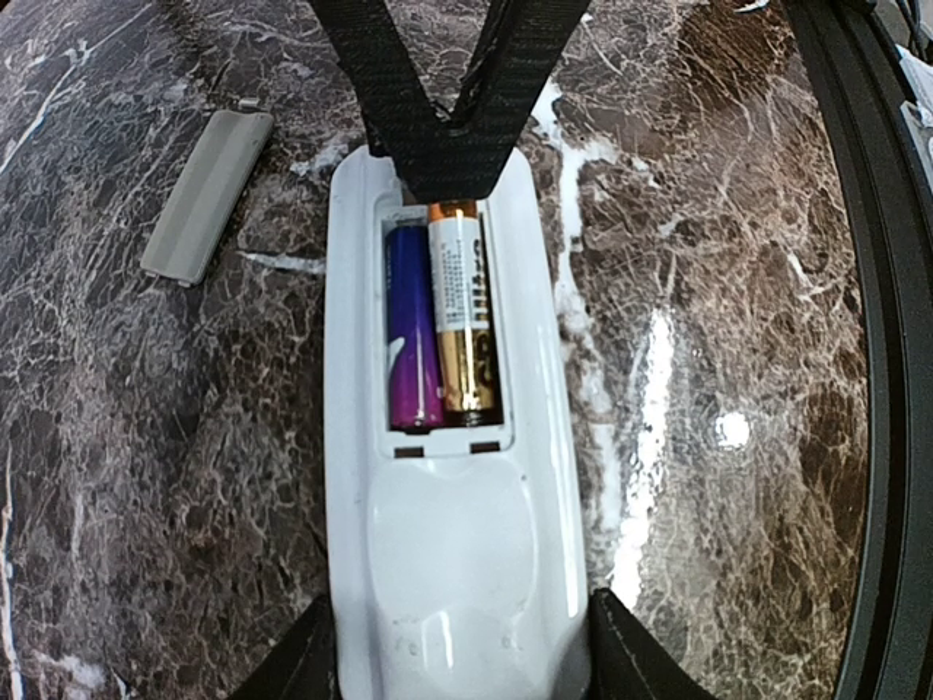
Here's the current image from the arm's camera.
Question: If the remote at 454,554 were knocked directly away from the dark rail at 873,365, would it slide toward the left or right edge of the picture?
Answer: Left

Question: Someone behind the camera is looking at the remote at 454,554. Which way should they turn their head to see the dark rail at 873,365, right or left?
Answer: Right

